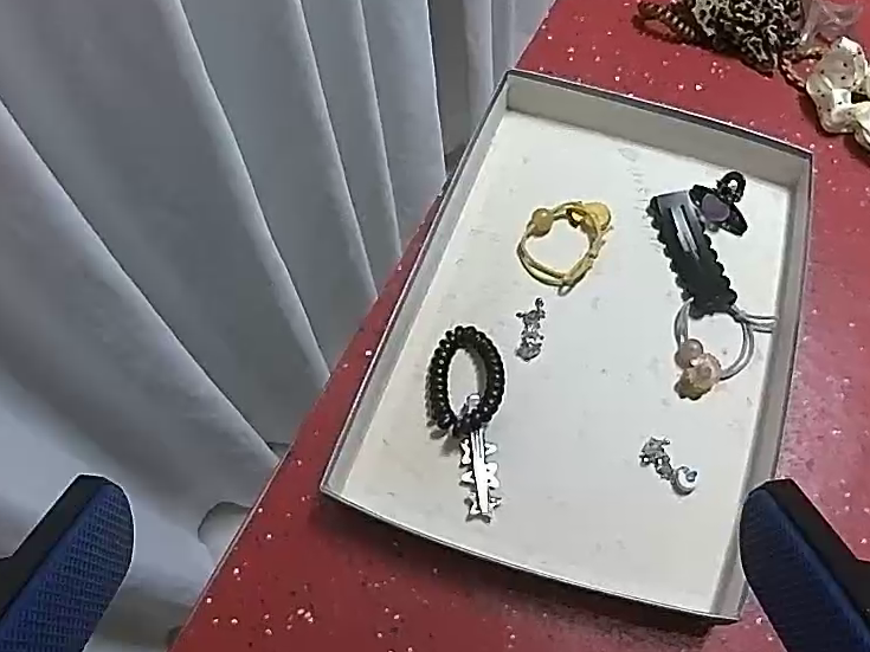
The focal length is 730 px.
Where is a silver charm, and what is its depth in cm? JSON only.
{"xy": [474, 454], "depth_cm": 36.3}
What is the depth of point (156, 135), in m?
0.438
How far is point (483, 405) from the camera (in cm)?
36.2
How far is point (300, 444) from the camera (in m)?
0.381
